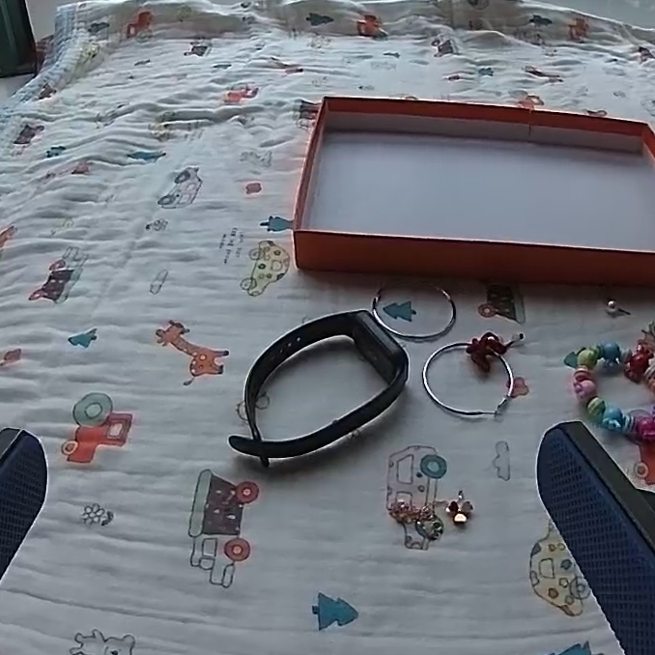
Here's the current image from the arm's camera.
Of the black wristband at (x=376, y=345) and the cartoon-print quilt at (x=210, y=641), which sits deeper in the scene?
the black wristband
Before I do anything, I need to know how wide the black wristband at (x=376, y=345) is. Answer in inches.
~3.4 in
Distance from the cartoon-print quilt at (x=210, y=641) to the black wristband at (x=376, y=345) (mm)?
~167 mm
